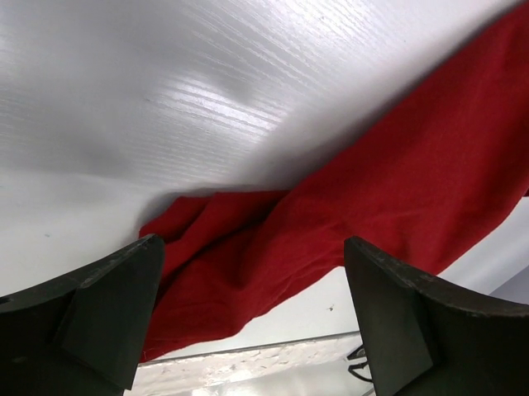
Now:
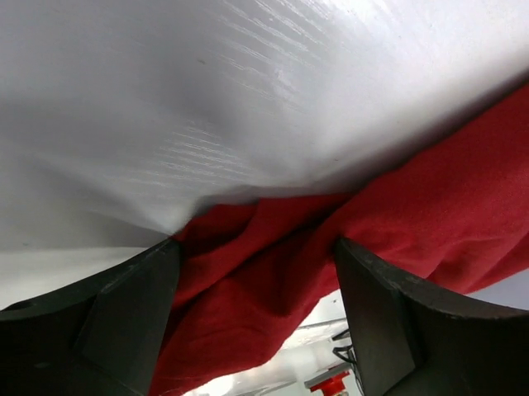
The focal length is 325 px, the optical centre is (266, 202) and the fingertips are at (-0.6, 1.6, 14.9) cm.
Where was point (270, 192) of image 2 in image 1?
[224, 189]
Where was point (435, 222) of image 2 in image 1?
[353, 201]
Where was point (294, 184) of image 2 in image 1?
[245, 181]
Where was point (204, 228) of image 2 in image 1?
[171, 219]
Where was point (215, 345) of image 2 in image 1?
[190, 314]
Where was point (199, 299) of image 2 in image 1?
[177, 277]
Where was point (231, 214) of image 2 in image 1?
[191, 206]
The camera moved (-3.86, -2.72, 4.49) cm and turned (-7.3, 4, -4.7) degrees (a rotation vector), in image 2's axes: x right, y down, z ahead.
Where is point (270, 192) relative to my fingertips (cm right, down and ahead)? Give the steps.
Match in image 1: (224, 189)
Lens distortion: small
With the camera's turn undone = (224, 189) rotated by (7.3, -4, 4.7) degrees = (203, 142)
Parallax in x = 203 - 270 = -67 px
Pixels from centre = 203 - 266 = -63 px
Depth = (focal length * move right - pixels from centre * move ahead) / parallax = (325 * (-3.86) - (-63) * 4.49) / (-67) = (-1254.5 - (-282.87)) / (-67) = -971.63 / (-67) = 14.5 cm
Right of the camera = (x - centre x) * depth / focal length = (270 - 266) * 14.5 / 325 = 0.2 cm
Down from the camera = (y - centre y) * depth / focal length = (192 - 202) * 14.5 / 325 = -0.4 cm
From the fingertips = (right, down, depth) - fingertips = (0.2, -0.4, 14.5) - (-0.6, 1.6, 14.9) = (0.8, -2.0, -0.4) cm
Is that point where the fingertips would close? maybe
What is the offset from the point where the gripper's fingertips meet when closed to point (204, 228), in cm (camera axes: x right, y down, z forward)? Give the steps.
Match in image 1: (171, 219)
Lens distortion: small
With the camera's turn undone = (171, 219) rotated by (7.3, -4, 4.7) degrees = (146, 168)
Parallax in y = 168 - 228 = -60 px
Pixels from centre = 168 - 202 = -34 px
Depth = (focal length * move down - pixels from centre * move ahead) / parallax = (325 * (-2.72) - (-34) * 4.49) / (-60) = (-884 - (-152.66)) / (-60) = -731.34 / (-60) = 12.2 cm
Right of the camera = (x - centre x) * depth / focal length = (204 - 266) * 12.2 / 325 = -2.3 cm
Down from the camera = (y - centre y) * depth / focal length = (228 - 202) * 12.2 / 325 = 1.0 cm
From the fingertips = (right, down, depth) - fingertips = (-2.3, 1.0, 12.2) - (-0.6, 1.6, 14.9) = (-1.7, -0.6, -2.7) cm
Is that point where the fingertips would close? no
